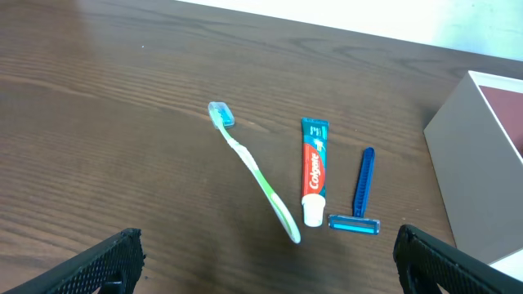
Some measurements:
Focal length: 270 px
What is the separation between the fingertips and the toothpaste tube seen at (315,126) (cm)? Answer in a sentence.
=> The fingertips are 23.8 cm from the toothpaste tube seen at (315,126).
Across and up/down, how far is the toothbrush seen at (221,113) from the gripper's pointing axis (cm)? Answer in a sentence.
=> To center the toothbrush seen at (221,113) on the tool axis, the gripper moves 5.0 cm left and 3.2 cm down.
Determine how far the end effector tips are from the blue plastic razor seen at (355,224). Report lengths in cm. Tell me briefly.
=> Around 17.3 cm to the blue plastic razor seen at (355,224).
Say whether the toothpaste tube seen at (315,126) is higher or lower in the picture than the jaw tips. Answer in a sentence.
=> The toothpaste tube seen at (315,126) is higher in the picture.
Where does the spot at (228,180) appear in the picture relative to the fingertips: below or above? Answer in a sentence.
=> In the picture, the spot at (228,180) is above the fingertips.
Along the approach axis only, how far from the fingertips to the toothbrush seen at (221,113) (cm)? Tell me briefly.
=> Estimated 23.2 cm.
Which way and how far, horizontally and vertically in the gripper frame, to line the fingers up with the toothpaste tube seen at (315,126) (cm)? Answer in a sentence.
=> The in-plane displacement from the gripper axis to the toothpaste tube seen at (315,126) amounts to 6.2 cm right and 4.5 cm down.
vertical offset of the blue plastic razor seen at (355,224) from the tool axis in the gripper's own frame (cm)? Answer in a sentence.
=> The gripper's vertical error to the blue plastic razor seen at (355,224), expressed in its own frame, is 9.7 cm down.
